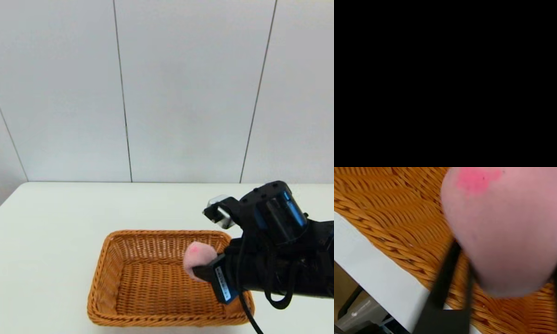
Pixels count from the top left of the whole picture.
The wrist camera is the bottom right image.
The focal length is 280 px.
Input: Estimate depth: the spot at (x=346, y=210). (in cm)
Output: Approximately 22.3 cm.
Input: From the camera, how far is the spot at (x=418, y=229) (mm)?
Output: Approximately 247 mm.
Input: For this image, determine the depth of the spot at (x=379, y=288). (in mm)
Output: Approximately 306 mm.
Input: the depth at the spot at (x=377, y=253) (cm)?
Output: Approximately 30.9 cm.
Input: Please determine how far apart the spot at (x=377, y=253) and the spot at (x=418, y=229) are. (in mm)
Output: Approximately 82 mm.
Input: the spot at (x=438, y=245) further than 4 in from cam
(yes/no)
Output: Yes.
